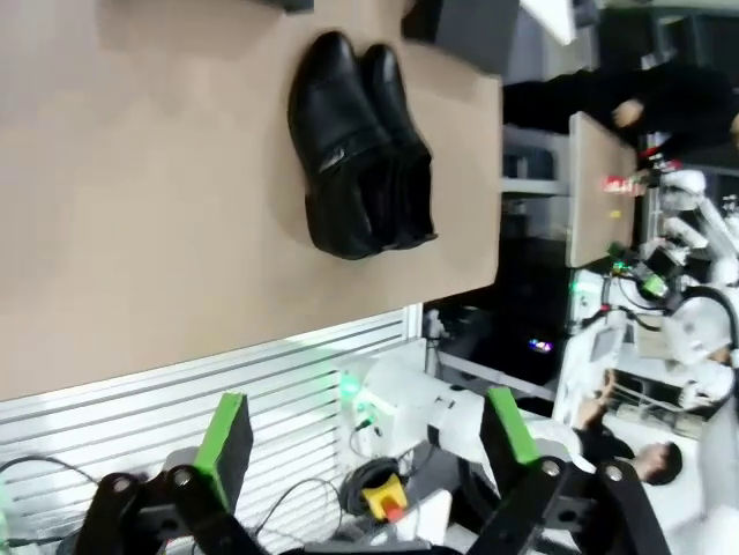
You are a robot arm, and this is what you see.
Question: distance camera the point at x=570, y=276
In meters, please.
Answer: 1.588 meters

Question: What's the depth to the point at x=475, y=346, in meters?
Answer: 2.488 meters

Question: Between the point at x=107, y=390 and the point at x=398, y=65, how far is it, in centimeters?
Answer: 57.9 centimeters

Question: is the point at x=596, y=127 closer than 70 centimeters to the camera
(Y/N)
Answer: N

